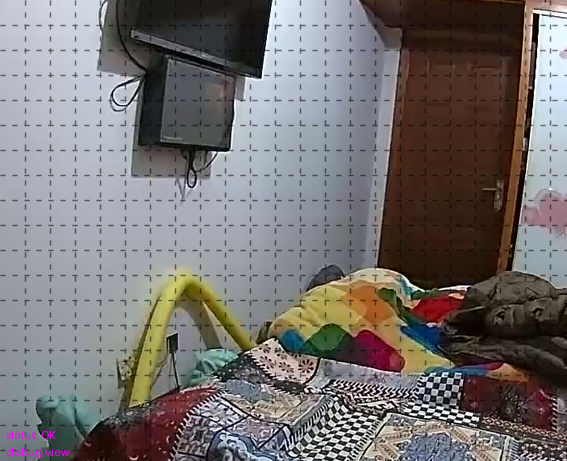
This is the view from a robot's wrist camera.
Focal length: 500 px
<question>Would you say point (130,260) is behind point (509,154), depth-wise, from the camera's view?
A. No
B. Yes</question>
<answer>A. No</answer>
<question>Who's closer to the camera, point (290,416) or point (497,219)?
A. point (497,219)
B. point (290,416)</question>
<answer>B. point (290,416)</answer>
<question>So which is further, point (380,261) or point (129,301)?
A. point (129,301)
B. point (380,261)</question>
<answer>B. point (380,261)</answer>
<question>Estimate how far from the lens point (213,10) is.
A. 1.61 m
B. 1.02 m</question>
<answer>A. 1.61 m</answer>
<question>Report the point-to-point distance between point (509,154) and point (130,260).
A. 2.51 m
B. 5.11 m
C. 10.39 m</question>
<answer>A. 2.51 m</answer>
